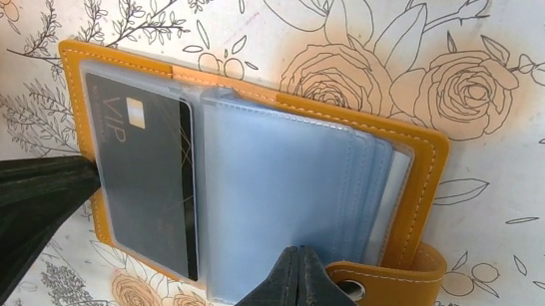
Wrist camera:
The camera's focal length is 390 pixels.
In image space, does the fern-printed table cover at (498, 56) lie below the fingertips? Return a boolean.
false

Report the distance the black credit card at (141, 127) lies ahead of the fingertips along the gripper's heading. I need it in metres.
0.043 m

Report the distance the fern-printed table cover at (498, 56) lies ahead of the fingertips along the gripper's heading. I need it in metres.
0.017 m

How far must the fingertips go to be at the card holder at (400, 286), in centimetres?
3.9 cm

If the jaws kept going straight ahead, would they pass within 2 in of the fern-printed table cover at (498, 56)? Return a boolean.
false

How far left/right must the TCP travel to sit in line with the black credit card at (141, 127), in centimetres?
6.3 cm left

